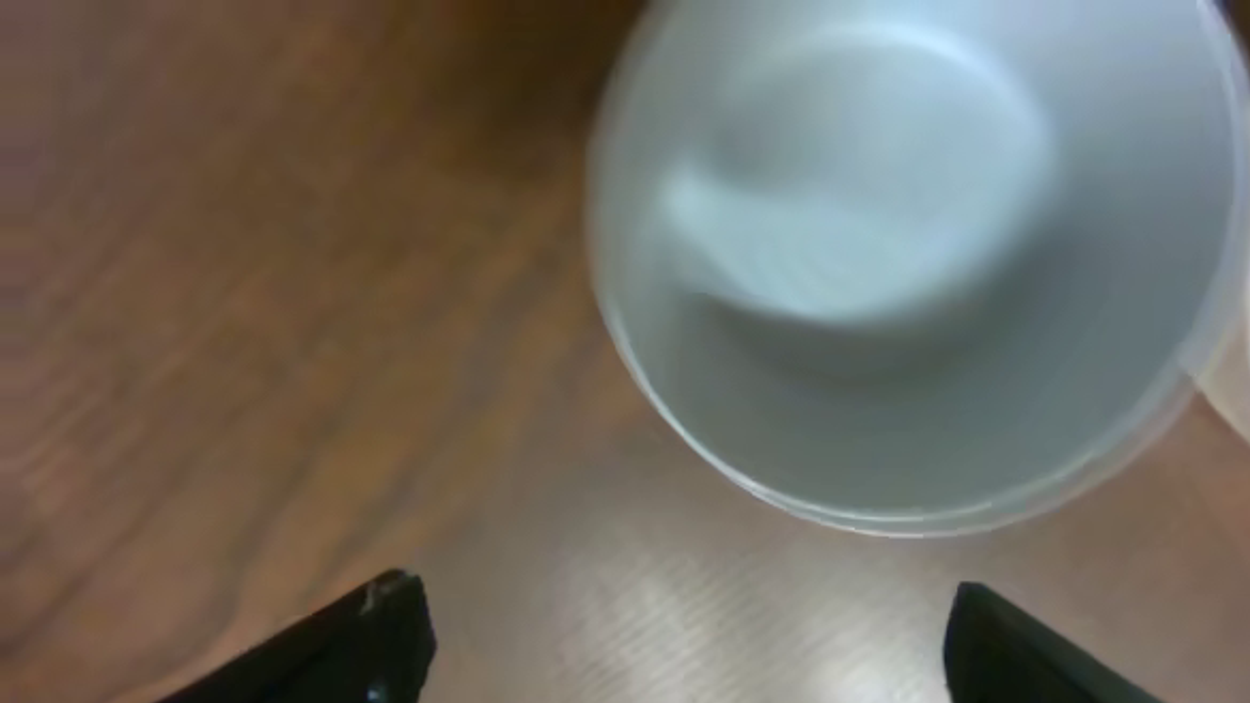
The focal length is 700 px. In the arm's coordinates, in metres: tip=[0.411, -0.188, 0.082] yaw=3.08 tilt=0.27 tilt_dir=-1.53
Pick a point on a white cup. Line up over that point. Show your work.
White cup: at (924, 201)
Spot straight below the gripper: (689, 458)
Gap right in the image ≈ 0.057 m
Gap up in the image ≈ 0.067 m
Image right, in the arm's axes = (cos(yaw), sin(yaw)) = (cos(3.08), sin(3.08)) = (-0.998, 0.062)
Image up, in the arm's axes = (-sin(yaw), cos(yaw)) = (-0.062, -0.998)
Move = gap right × image right + gap up × image up = 0.057 × (-0.998, 0.062) + 0.067 × (-0.062, -0.998) = (-0.061, -0.063) m
New position = tip + move = (0.411, -0.188) + (-0.061, -0.063) = (0.350, -0.251) m
Length of the move = √((-0.061)² + (-0.063)²) = 0.088 m
Already lined up (within 0.02 m)? 0.088 ≥ 0.02, so no
